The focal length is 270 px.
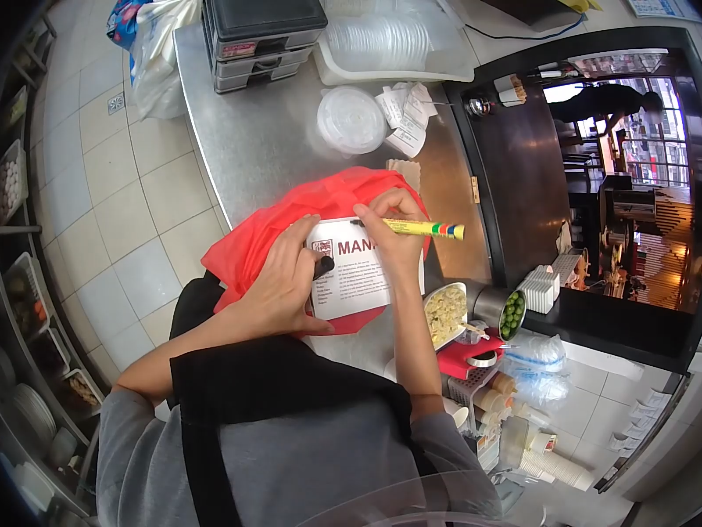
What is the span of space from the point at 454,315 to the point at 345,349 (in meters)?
0.264

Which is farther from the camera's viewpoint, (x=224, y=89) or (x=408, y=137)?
(x=408, y=137)

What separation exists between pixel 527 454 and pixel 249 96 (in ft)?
5.256

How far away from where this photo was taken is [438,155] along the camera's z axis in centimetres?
60.1

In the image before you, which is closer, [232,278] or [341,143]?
[232,278]

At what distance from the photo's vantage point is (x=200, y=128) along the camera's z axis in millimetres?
371

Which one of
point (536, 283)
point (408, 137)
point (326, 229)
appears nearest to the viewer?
point (326, 229)

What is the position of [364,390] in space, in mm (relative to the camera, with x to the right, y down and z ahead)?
(13, 134, 263)

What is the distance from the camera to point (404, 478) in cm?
16.9

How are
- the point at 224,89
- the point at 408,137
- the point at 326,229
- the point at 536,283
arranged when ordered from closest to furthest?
the point at 326,229, the point at 224,89, the point at 408,137, the point at 536,283

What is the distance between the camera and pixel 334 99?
1.397 ft

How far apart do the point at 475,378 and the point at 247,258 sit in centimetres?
67.2

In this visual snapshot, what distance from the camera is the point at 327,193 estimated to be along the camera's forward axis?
404 millimetres

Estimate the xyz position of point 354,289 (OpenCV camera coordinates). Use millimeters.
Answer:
(5, 33, 353)

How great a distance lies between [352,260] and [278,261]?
94 mm

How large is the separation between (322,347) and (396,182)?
34.6cm

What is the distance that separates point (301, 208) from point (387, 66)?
1.017 ft

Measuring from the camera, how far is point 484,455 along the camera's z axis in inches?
32.80

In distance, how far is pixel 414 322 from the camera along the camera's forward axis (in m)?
0.344

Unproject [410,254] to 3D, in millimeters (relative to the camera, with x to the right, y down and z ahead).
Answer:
(67, -11, 303)

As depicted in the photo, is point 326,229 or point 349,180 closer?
point 326,229

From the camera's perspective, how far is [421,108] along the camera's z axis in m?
0.523

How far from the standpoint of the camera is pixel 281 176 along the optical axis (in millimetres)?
449
